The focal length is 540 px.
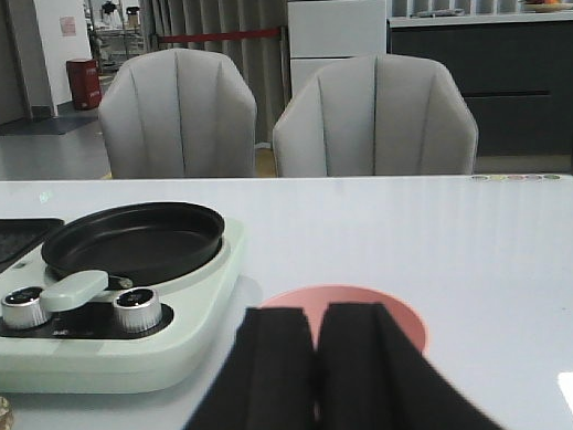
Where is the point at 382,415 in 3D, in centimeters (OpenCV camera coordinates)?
(1.4, 3.0, 8.2)

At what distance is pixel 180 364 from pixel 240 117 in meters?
1.399

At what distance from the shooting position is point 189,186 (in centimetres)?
90.8

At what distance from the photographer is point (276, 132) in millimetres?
1291

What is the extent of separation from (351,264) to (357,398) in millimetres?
525

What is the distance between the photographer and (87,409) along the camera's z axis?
0.410m

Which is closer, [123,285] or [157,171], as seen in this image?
[123,285]

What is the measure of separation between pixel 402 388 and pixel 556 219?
0.697m

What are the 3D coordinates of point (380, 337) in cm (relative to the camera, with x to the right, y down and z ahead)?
(1.7, 2.2, 10.0)

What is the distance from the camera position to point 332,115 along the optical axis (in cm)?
134.1

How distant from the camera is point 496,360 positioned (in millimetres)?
432

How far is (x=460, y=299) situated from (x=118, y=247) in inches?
13.32

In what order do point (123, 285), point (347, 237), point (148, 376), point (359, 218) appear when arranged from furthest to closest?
point (359, 218) → point (347, 237) → point (123, 285) → point (148, 376)

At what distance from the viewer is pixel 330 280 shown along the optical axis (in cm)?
57.5

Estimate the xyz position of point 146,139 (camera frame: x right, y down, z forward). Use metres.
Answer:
(-0.457, -0.246, 1.786)

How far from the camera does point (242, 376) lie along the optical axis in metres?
0.088

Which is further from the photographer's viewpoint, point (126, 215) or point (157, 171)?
point (157, 171)

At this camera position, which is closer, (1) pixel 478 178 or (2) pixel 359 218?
(2) pixel 359 218

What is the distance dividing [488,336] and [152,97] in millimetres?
1528

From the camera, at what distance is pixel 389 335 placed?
0.098 m

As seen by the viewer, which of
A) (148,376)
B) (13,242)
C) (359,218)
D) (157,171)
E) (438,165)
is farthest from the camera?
(157,171)

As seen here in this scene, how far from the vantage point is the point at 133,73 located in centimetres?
174.9

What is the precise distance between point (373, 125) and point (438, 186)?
0.542 metres
